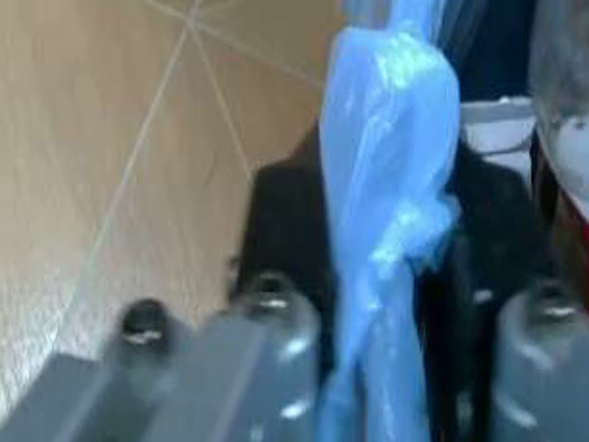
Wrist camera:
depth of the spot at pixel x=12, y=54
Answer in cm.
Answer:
36.7
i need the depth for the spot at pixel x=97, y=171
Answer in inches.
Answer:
13.9
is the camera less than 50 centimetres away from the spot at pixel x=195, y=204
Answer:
Yes.
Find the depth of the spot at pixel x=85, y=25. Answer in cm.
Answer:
37.9
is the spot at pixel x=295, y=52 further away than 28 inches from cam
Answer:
No.
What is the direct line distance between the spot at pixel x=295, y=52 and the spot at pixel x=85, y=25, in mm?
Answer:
128
